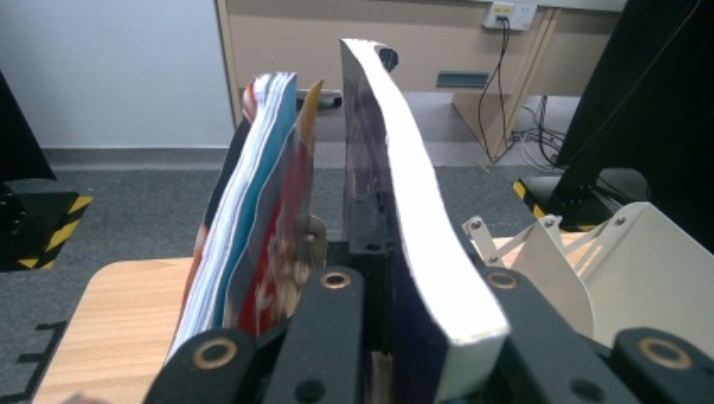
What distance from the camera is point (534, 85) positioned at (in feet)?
5.17

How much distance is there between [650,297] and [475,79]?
136.2 centimetres

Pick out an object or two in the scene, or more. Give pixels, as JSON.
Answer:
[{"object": "dark book", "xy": [404, 228]}]

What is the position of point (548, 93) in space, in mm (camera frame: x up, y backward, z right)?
(479, -1610, 853)

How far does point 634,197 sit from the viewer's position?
62.12 inches

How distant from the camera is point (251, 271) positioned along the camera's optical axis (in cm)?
10.3

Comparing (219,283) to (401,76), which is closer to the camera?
(219,283)

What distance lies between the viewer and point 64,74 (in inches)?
50.81

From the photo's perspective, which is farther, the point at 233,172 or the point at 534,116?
the point at 534,116

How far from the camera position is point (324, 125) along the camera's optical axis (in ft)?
6.20

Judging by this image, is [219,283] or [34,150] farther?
[34,150]

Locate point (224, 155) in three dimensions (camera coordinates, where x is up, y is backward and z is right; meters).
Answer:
(0.199, -1.591, -0.574)

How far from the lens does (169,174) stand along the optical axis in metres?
1.53

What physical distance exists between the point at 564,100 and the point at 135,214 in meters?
2.19

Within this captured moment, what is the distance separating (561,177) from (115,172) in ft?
6.20

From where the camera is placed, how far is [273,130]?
0.456 ft

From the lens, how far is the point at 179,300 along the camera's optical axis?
15.19 inches

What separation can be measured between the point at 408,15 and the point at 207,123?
0.89 meters
